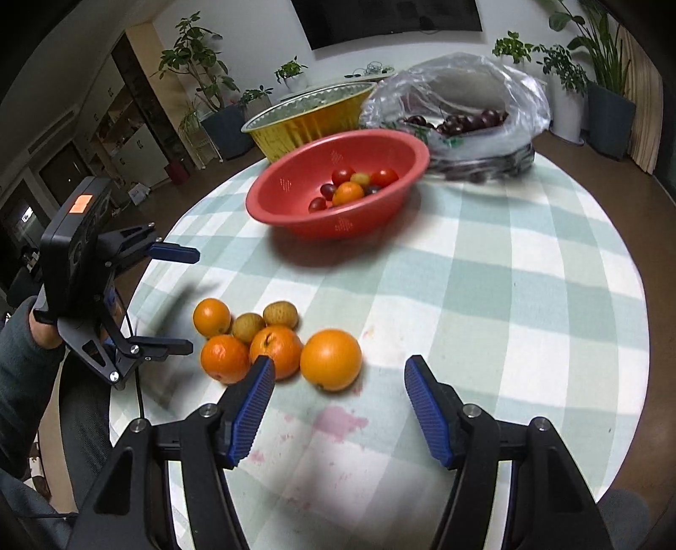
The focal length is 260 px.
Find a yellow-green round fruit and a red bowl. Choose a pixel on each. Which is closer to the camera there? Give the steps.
Yellow-green round fruit: pixel (280, 312), depth ≈ 18.9 cm
Red bowl: pixel (278, 199), depth ≈ 28.3 cm
Depths: 18.9 < 28.3
Closer to the camera: yellow-green round fruit
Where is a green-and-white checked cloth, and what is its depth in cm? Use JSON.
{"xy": [512, 285], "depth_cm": 16.8}
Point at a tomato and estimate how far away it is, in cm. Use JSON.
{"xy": [385, 176], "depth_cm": 25.3}
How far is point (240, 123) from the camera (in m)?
1.869
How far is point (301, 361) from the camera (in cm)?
15.5
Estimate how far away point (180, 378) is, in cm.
20.4
